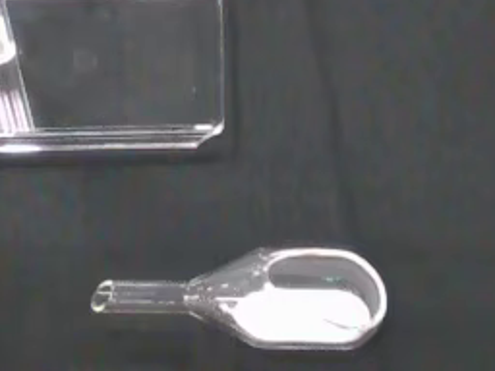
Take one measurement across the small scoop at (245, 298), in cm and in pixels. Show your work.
Actual size ≈ 10.7 cm
Endpoints: (93, 298), (385, 298)
Size in the image = 385 − 93 = 292 px
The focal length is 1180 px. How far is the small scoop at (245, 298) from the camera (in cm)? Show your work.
Depth = focal length × actual size ÷ size in the image = 1180 × 10.7 ÷ 292 = 43.2 cm
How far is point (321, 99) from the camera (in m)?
0.507
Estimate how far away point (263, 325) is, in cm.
42.4
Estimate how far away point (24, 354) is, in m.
0.426
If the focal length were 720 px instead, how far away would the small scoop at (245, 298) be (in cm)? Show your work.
Depth = focal length × actual size ÷ size in the image = 720 × 10.7 ÷ 292 = 26.4 cm
